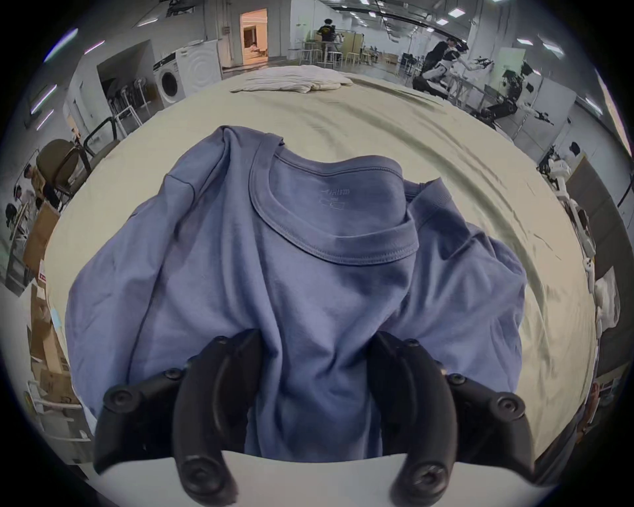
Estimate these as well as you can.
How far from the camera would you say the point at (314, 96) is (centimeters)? Approximately 29.1 cm.
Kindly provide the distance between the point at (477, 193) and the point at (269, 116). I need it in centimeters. The distance is about 32.5 cm.
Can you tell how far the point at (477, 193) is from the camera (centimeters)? 18.3 cm from the camera.
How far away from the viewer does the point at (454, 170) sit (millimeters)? Estimated at 195 mm.
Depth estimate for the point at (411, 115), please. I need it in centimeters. Its depth is about 28.4 cm.
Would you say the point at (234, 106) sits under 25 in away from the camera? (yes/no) yes
